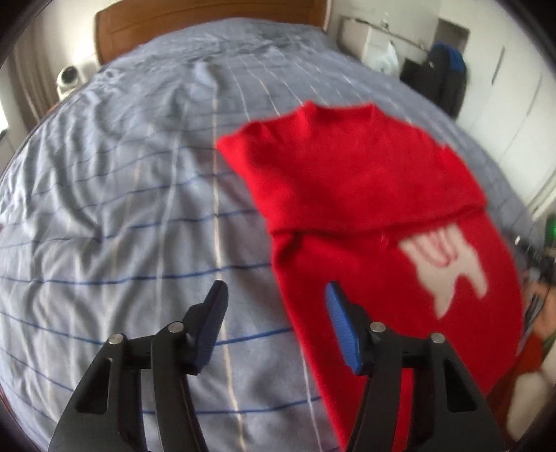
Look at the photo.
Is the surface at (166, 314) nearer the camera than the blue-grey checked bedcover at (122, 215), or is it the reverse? the surface at (166, 314)
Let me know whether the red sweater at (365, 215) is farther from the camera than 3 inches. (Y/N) Y
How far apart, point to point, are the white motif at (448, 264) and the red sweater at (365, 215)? approx. 108 millimetres
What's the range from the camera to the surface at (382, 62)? approx. 1044 millimetres
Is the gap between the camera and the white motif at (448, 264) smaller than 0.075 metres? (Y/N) N
